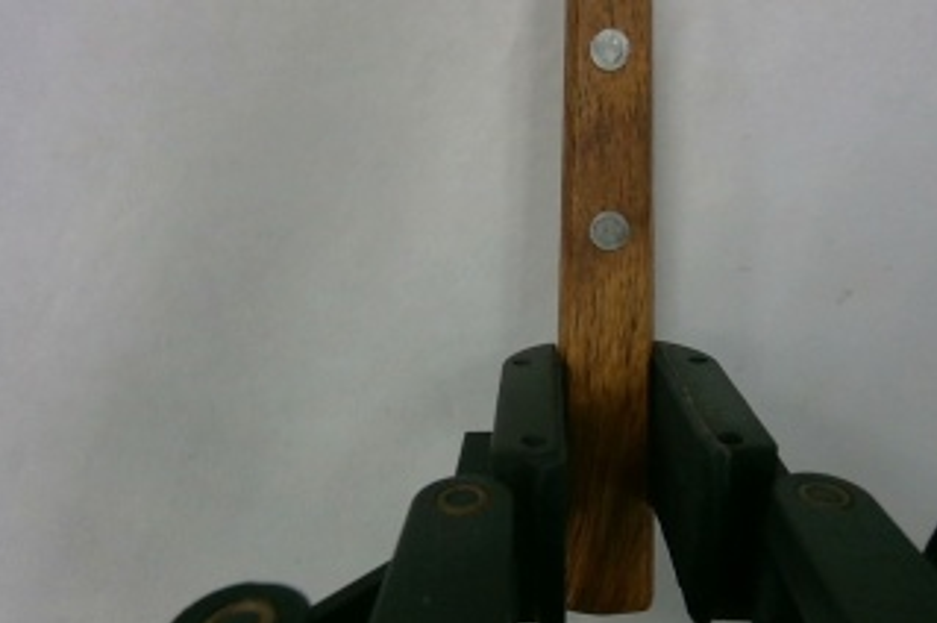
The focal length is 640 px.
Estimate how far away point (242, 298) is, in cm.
11.5
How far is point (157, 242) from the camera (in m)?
0.12
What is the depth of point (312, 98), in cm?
11.3
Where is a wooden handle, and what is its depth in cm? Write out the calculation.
Pixel: (606, 177)
Edge pixels: (562, 307), (650, 307)
Span in the image = 650 − 562 = 88 px
Physical span ≈ 1.2 cm
Depth = focal length × physical span / span in the image = 640 × 1.2 / 88 = 8.7 cm
